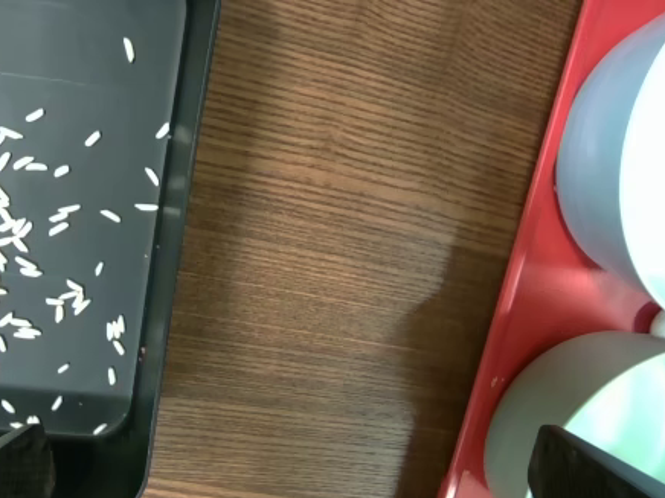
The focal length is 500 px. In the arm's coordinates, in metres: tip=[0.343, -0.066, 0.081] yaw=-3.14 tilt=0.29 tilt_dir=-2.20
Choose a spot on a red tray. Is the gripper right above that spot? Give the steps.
Red tray: pixel (563, 299)
Going straight down, the gripper lands at: (249, 312)
Error right in the image ≈ 0.131 m
Error up in the image ≈ 0.001 m
Image right, in the arm's axes = (cos(yaw), sin(yaw)) = (cos(-3.14), sin(-3.14)) = (-1.000, -0.002)
Image up, in the arm's axes = (-sin(yaw), cos(yaw)) = (0.002, -1.000)
Move = error right × image right + error up × image up = 0.131 × (-1.000, -0.002) + 0.001 × (0.002, -1.000) = (-0.131, -0.001) m
Target = tip + move = (0.343, -0.066) + (-0.131, -0.001) = (0.212, -0.067) m
Length of the move = √((-0.131)² + (-0.001)²) = 0.131 m
Lined up (within 0.02 m)? 0.131 ≥ 0.02, so no
